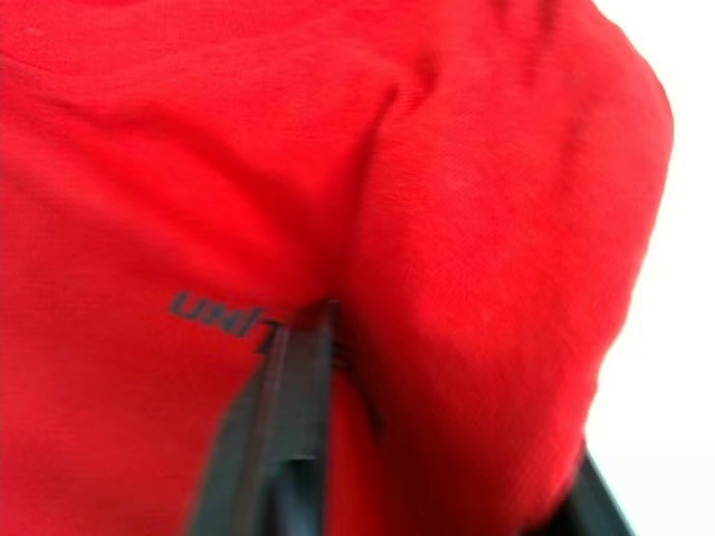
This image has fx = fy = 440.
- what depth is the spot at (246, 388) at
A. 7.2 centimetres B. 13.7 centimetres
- A
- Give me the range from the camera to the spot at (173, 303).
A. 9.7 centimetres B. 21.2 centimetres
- A
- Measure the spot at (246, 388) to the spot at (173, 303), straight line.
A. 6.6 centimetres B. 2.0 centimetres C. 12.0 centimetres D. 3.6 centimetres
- D
